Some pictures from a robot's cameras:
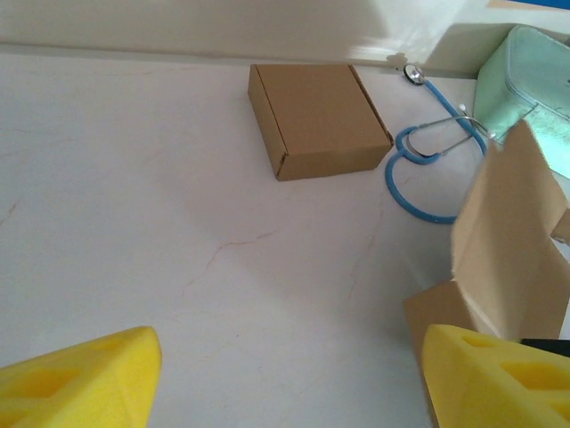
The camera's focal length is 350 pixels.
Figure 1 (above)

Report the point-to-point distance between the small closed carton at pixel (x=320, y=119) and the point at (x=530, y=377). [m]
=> 0.403
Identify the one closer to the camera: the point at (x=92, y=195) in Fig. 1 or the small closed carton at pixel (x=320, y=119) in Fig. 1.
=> point at (x=92, y=195) in Fig. 1
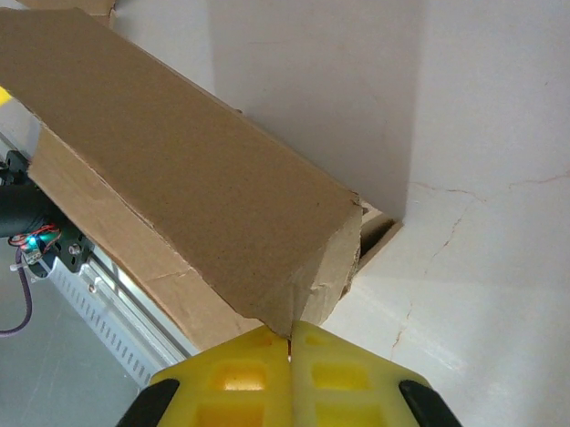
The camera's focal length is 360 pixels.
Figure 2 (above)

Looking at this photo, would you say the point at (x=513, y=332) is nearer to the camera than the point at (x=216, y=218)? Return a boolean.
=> false
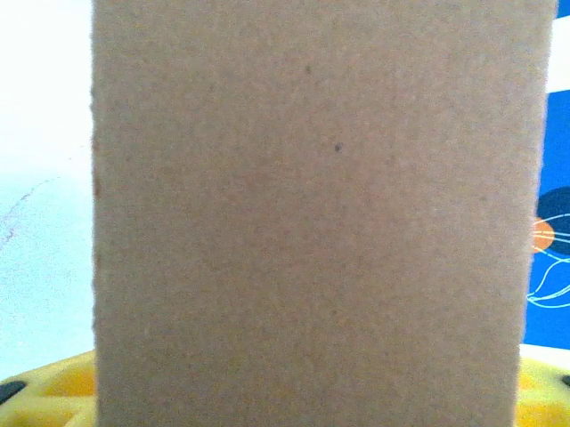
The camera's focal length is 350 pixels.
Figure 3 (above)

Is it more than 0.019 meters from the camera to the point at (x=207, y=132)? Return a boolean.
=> true
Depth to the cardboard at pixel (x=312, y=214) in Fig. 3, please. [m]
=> 0.045
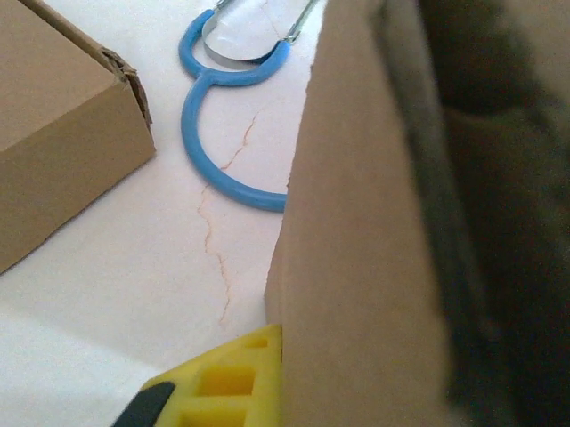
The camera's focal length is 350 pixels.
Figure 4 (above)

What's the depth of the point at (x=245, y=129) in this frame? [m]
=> 0.206
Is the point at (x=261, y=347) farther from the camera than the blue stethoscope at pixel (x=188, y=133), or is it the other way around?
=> blue stethoscope at pixel (x=188, y=133)
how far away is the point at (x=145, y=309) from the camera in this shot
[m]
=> 0.153
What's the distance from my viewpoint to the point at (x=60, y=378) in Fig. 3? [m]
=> 0.066
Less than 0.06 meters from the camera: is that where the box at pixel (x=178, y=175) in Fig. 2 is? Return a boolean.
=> false
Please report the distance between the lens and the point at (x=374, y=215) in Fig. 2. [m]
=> 0.250
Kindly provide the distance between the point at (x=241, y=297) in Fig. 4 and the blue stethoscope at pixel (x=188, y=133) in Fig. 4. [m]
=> 0.094
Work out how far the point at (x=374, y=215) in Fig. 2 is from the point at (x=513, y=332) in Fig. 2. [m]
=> 0.110
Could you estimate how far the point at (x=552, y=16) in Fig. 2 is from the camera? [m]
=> 0.192
